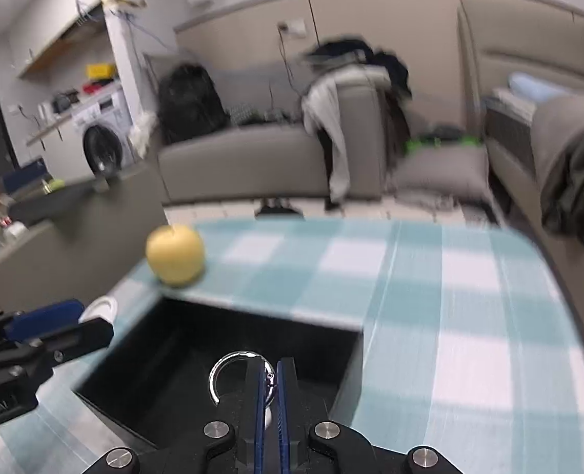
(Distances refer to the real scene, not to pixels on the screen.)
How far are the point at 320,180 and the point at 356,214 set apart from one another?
0.22 m

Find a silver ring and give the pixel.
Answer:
[222,372]

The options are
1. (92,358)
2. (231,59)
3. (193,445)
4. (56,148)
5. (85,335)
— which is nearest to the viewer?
(193,445)

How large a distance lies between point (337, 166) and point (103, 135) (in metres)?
1.64

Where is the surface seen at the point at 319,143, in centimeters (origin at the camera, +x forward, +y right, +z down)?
(126.3, 11.6, -38.8)

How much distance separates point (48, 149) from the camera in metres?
2.24

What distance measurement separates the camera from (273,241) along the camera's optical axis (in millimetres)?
457

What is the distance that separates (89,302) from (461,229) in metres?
0.57

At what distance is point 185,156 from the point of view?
5.010ft

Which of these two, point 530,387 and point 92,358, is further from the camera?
point 92,358

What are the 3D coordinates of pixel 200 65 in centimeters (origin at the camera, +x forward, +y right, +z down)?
(152.8, -48.3, -97.8)

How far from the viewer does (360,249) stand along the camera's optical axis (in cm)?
40.3

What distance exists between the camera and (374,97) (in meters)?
1.16

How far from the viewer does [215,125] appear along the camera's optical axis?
5.198 ft

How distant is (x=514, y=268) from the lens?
32.1cm

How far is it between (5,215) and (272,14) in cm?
190.3

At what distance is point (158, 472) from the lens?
0.179 feet

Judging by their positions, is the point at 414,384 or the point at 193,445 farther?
the point at 414,384
